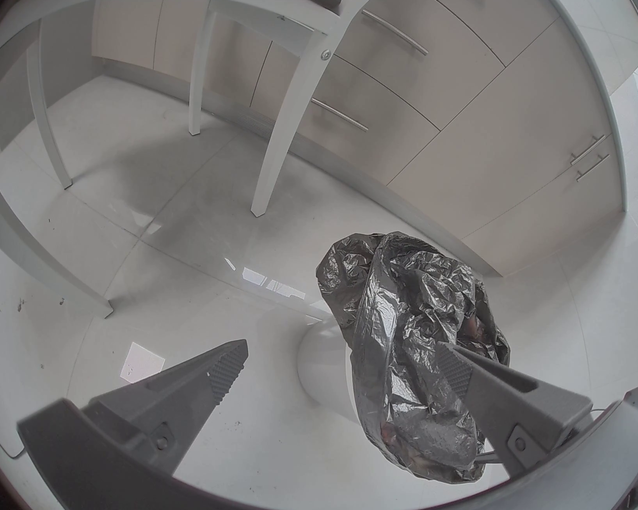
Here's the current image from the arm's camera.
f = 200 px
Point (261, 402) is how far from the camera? It's about 11.9 in away.
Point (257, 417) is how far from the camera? It's about 11.4 in away.
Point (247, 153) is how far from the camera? It's about 21.1 in away.
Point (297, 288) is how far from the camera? It's about 17.0 in away.
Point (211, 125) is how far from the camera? It's about 20.6 in away.
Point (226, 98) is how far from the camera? It's about 19.2 in away.
